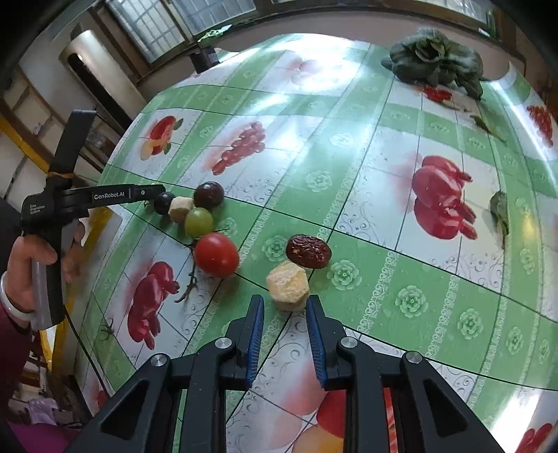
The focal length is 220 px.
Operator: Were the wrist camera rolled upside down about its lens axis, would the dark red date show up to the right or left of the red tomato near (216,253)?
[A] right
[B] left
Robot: [B]
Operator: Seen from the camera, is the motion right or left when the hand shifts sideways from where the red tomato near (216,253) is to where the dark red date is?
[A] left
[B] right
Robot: [B]
